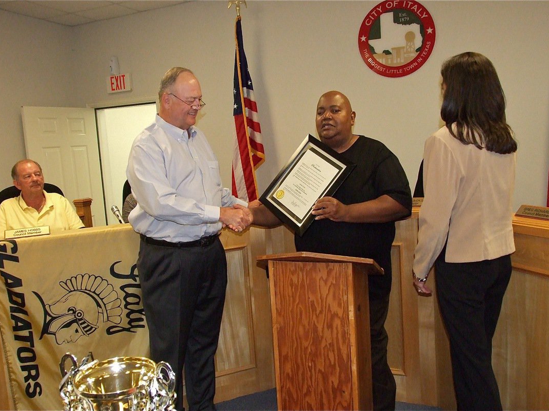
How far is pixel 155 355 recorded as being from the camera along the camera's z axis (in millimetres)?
2129

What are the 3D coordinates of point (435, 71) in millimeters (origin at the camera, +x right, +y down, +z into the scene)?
(1353, -1129, 4000)

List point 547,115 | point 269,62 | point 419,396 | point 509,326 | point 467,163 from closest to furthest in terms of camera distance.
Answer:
point 467,163 < point 509,326 < point 419,396 < point 547,115 < point 269,62

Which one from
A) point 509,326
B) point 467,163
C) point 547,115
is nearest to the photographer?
point 467,163

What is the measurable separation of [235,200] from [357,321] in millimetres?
1062

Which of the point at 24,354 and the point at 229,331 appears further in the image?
the point at 229,331

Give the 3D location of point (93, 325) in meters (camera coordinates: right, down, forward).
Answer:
(-0.84, 0.56, 2.22)

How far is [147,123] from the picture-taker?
7.01 metres

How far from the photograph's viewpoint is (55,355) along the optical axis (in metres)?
2.19

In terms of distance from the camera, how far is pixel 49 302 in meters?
2.15

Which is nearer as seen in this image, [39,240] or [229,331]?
[39,240]

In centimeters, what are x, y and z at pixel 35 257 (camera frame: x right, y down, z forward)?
(-105, 23, 211)

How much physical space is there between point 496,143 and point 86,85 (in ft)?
17.5

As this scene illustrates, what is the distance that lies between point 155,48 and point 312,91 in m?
1.93

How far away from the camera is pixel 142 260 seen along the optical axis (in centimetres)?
211

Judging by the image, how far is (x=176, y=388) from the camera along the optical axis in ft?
7.02

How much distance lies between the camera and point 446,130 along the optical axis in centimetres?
168

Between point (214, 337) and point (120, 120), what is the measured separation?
17.8 feet

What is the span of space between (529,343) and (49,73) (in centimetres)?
553

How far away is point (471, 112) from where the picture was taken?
163cm

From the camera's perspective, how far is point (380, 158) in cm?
216

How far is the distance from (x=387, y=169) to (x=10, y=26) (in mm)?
4716
